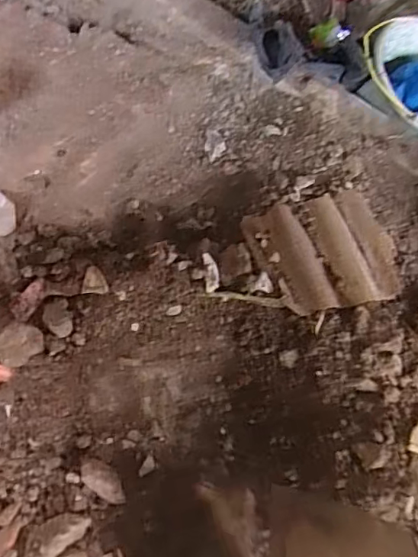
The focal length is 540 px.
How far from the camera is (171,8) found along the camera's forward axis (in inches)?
41.99

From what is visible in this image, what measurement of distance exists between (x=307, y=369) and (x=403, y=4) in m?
0.858

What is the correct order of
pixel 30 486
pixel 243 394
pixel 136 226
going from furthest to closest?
pixel 136 226, pixel 243 394, pixel 30 486

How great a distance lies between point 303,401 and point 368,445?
0.383ft

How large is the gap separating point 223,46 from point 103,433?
0.761 metres

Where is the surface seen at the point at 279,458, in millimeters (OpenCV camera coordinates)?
(107, 273, 854)

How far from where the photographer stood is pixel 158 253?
3.160 ft

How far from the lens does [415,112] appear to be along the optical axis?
99.1 cm

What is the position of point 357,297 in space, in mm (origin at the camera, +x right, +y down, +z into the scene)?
(251, 32, 926)

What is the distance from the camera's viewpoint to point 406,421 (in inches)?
32.30

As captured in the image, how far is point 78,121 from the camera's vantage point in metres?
1.088

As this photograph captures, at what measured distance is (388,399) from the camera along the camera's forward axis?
2.744ft

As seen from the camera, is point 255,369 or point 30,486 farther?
point 255,369

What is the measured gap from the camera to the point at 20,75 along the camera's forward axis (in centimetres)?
111.7

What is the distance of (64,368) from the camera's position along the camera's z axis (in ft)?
2.995

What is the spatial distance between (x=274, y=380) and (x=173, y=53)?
70.4 cm

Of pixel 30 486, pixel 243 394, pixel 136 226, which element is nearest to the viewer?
pixel 30 486

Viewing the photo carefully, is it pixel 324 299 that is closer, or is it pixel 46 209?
pixel 324 299

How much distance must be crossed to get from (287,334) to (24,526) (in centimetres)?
48.8

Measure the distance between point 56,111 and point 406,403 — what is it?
0.844 metres

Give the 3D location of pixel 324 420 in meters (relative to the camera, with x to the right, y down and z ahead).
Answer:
(0.177, 0.216, 0.858)

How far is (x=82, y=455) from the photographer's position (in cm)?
85.6

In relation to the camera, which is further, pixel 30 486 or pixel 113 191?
pixel 113 191
